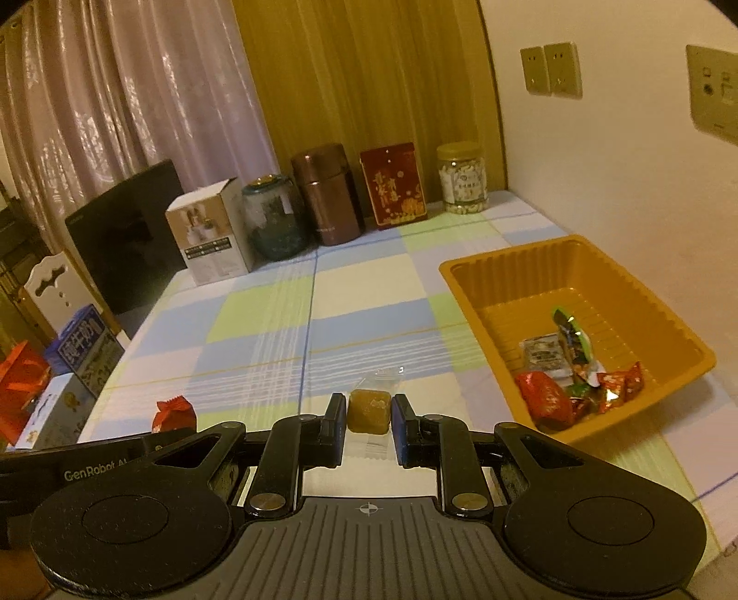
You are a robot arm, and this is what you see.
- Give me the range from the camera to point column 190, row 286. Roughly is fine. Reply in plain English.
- The distance between the lens and point column 190, row 286 is 0.69 meters.
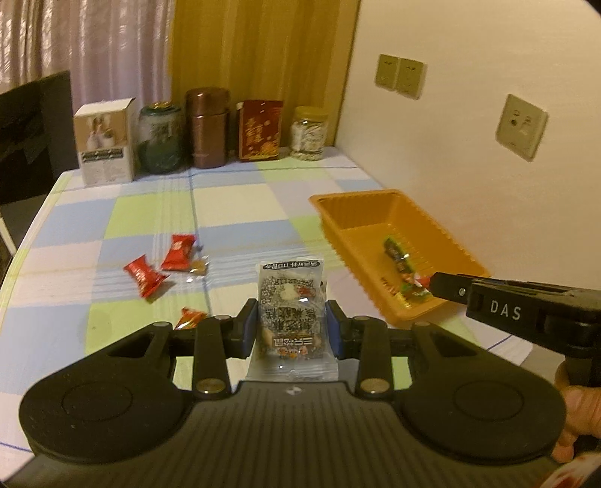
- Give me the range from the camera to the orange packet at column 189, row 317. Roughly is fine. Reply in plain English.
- The distance between the lens and the orange packet at column 189, row 317 is 0.32 meters.
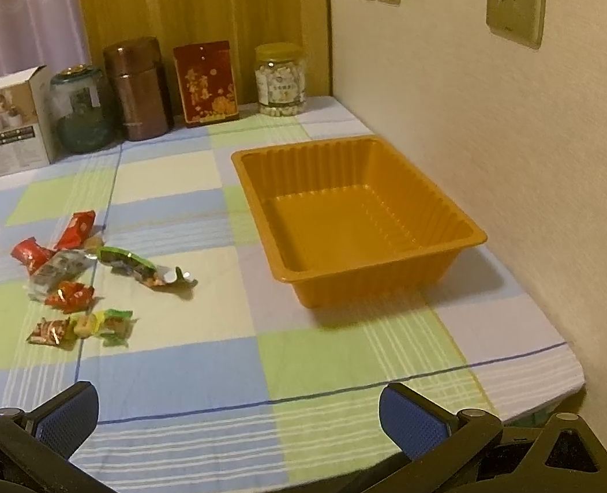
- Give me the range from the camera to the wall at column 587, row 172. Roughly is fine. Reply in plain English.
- The distance between the lens and the wall at column 587, row 172 is 0.32 meters.
